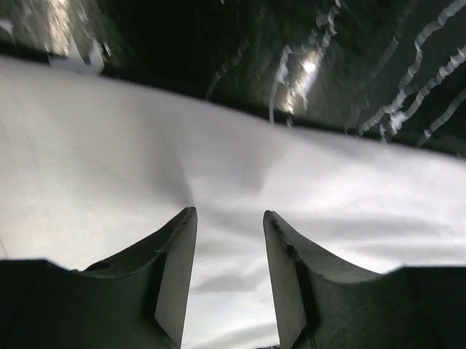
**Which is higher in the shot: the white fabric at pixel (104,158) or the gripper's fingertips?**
the white fabric at pixel (104,158)

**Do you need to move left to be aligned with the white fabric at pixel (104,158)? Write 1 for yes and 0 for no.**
1

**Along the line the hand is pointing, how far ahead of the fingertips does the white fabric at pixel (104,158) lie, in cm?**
0.6 cm

